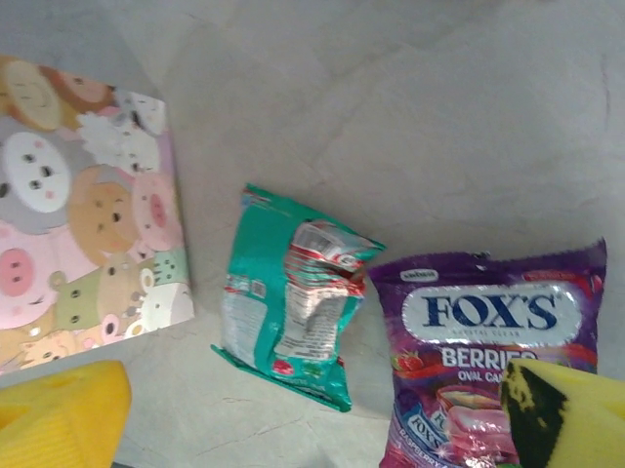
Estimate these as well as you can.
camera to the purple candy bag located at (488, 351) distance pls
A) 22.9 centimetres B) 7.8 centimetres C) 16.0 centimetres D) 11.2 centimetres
A) 22.9 centimetres
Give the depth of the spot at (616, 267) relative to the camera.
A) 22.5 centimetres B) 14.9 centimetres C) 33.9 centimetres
A) 22.5 centimetres
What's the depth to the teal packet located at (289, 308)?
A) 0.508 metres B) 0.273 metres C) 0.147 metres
B) 0.273 metres
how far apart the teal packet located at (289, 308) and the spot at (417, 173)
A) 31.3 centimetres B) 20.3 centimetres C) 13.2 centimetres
C) 13.2 centimetres
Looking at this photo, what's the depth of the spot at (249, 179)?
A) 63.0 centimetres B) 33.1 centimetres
B) 33.1 centimetres
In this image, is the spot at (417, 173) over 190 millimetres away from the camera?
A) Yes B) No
A) Yes
